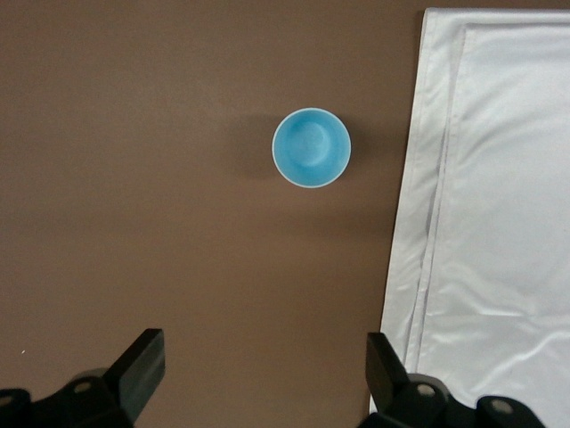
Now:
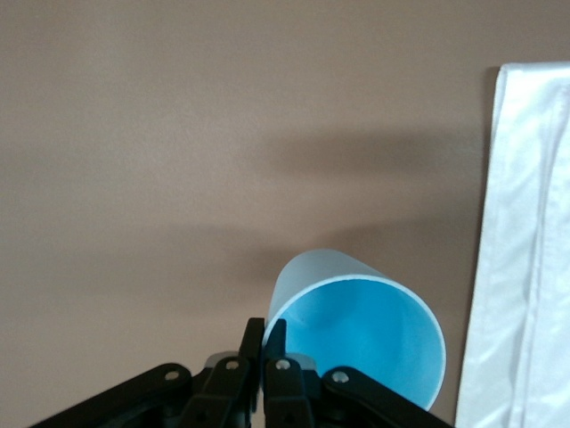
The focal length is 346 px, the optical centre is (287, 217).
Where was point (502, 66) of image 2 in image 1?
[425, 9]
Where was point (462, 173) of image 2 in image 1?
[398, 84]
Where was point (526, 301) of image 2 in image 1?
[438, 175]
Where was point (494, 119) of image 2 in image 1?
[420, 46]
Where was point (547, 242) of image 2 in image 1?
[452, 134]
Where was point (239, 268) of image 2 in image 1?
[248, 146]
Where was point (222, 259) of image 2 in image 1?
[237, 139]
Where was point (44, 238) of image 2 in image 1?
[115, 121]
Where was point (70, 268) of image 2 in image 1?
[132, 143]
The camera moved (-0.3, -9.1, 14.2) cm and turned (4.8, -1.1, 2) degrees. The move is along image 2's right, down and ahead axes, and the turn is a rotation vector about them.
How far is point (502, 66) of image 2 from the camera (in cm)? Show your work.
In image 1: (425, 9)
Lens distortion: small
Without the rotation = (425, 9) rotated by (-4.8, 1.1, -2) degrees = (420, 41)
Parallax in x = 420 - 502 = -82 px
Pixels from centre = 420 - 287 = 133 px
Depth = (focal length · move right - pixels from centre · move ahead) / parallax = (346 · (-0.3) - 133 · 14.2) / (-82) = (-103.8 - 1888.6) / (-82) = -1992.4 / (-82) = 24.3 cm
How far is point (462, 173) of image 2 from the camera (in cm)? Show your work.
In image 1: (398, 84)
Lens distortion: small
Without the rotation = (398, 84) rotated by (-4.8, 1.1, -2) degrees = (398, 112)
Parallax in x = 398 - 462 = -64 px
Pixels from centre = 398 - 287 = 111 px
Depth = (focal length · move right - pixels from centre · move ahead) / parallax = (346 · (-0.3) - 111 · 14.2) / (-64) = (-103.8 - 1576.2) / (-64) = -1680 / (-64) = 26.2 cm
